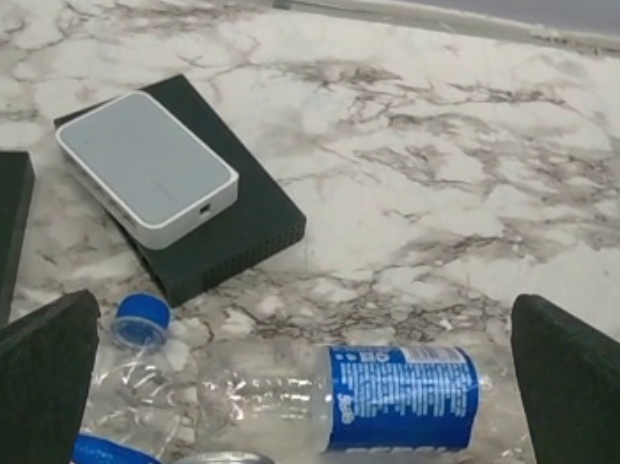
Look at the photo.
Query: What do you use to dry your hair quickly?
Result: A hairdryer
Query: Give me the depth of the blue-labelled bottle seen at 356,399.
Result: ~34.3 cm
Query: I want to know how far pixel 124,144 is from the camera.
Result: ~43.9 cm
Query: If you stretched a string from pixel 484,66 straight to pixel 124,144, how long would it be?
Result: ~32.7 cm
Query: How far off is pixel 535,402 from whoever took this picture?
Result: ~13.1 cm
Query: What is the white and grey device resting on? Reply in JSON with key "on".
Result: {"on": "a flat black box-shaped object"}
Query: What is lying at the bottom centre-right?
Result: It is a clear plastic bottle lying on its side with a blue label.
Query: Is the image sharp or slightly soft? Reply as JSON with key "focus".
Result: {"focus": "slightly soft"}
